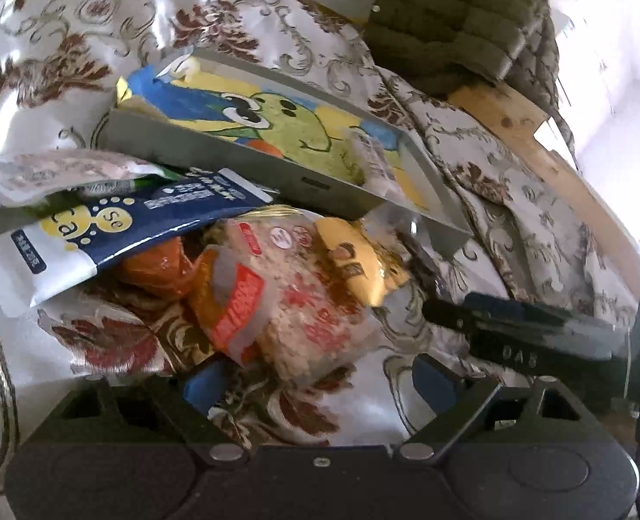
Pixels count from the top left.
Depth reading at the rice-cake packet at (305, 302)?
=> About 16.5 cm.
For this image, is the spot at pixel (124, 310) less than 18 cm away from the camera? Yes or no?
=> Yes.
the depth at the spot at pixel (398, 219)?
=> About 25.8 cm.
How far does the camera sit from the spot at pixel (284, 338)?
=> About 14.6 cm.
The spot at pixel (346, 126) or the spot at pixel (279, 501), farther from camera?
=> The spot at pixel (346, 126).
